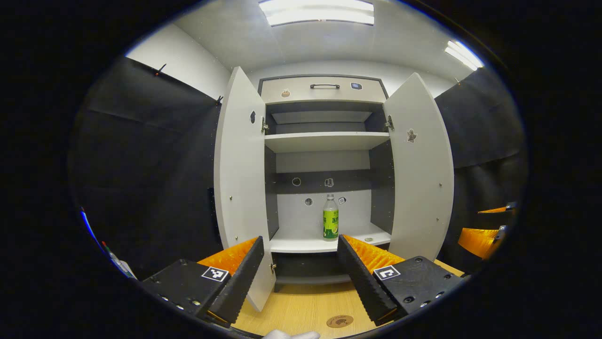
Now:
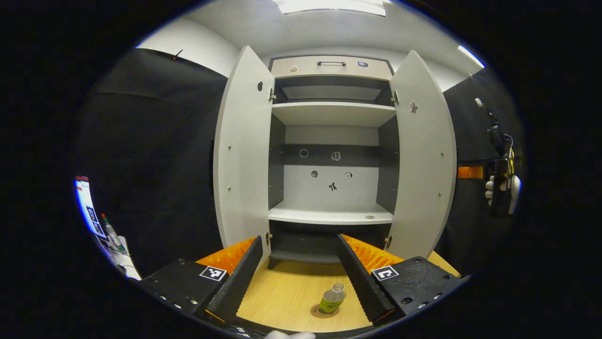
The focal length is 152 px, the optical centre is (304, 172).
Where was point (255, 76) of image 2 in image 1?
[247, 103]
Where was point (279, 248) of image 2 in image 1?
[283, 274]
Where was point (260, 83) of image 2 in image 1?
[253, 113]
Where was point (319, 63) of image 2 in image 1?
[311, 86]
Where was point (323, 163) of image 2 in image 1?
[316, 190]
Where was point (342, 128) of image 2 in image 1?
[333, 153]
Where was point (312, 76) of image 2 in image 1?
[305, 102]
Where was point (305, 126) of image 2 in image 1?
[296, 153]
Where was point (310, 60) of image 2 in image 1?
[302, 82]
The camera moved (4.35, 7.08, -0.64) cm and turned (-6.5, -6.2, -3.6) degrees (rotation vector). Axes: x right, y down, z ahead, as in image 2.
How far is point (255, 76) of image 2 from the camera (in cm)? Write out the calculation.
Match in image 1: (247, 103)
Lens distortion: too large to triangulate
Depth by eye ≈ 33.1 cm
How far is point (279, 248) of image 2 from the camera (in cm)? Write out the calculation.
Match in image 1: (283, 274)
Lens distortion: too large to triangulate
Depth by eye ≈ 57.2 cm
